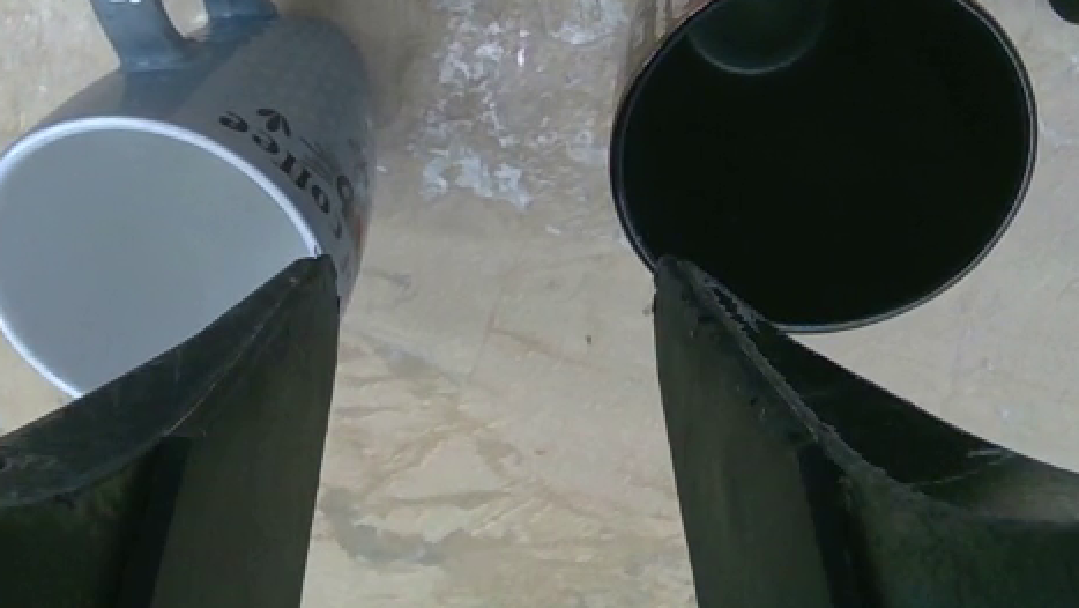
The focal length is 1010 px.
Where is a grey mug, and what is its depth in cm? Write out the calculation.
Pixel: (176, 188)
Endpoints: (54, 113), (360, 237)
Size in the image = sqrt((360 - 54)^2 + (237 - 113)^2) = 330 px
Physical size: about 5.8 cm
Depth = focal length * physical size / size in the image = 1010 * 5.8 / 330 = 17.8 cm
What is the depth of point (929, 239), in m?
0.17
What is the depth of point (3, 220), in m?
0.18
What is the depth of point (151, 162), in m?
0.17
